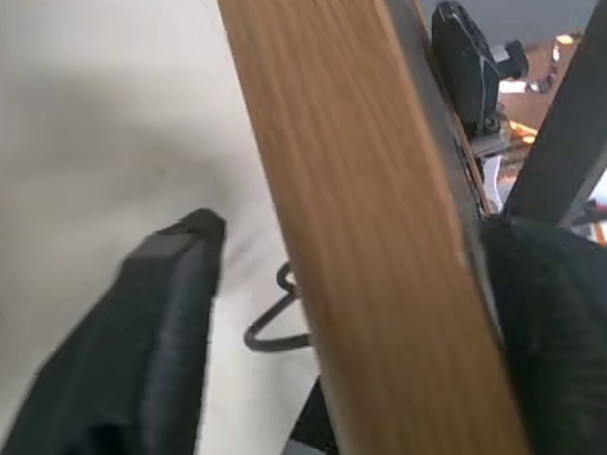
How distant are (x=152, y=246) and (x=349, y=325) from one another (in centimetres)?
3.3

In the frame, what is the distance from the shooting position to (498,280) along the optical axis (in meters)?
0.098

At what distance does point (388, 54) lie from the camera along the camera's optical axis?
0.291 feet

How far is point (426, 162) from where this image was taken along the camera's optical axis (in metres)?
0.085

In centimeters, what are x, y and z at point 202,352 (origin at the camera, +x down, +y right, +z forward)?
(2.0, -1.6, 9.9)

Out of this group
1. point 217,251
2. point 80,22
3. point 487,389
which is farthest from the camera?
point 80,22

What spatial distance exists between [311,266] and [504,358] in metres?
0.028

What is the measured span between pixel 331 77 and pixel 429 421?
50mm

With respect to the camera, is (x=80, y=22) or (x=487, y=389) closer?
(x=487, y=389)

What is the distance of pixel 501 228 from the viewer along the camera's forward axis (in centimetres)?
10.2

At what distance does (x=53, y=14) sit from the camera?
0.237 meters

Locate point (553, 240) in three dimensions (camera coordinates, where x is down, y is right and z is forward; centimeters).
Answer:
(0.2, 3.6, 8.7)

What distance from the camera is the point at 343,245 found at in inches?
3.38

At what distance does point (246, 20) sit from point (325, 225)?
37 millimetres

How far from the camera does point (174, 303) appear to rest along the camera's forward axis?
8.3 centimetres

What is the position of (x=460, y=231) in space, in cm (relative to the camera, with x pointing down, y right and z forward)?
(0.0, 2.2, 8.4)

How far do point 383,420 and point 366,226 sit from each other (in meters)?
0.026

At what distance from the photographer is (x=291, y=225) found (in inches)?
3.52

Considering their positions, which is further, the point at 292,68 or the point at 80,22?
the point at 80,22

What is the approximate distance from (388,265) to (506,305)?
23mm

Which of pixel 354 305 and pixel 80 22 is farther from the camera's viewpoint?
pixel 80 22

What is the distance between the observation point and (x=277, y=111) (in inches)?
3.68

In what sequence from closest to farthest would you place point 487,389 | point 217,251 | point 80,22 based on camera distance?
point 487,389 < point 217,251 < point 80,22
